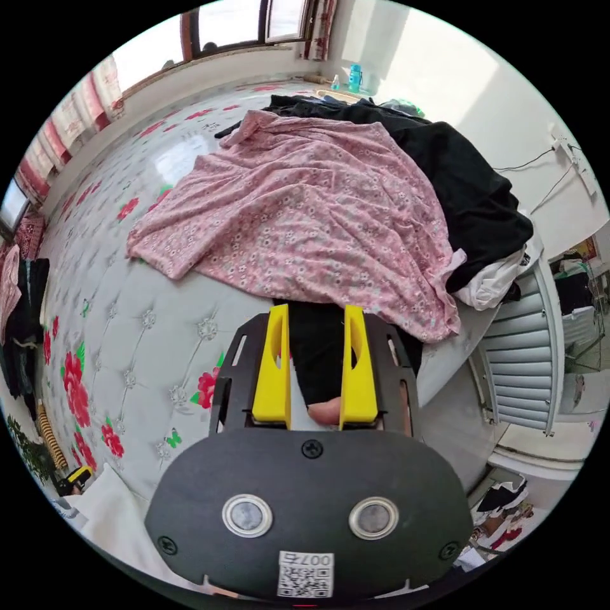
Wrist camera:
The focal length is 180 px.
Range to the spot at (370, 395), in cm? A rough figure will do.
6 centimeters
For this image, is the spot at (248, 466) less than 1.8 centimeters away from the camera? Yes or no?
No
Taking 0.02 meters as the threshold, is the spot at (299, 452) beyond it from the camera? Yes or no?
Yes
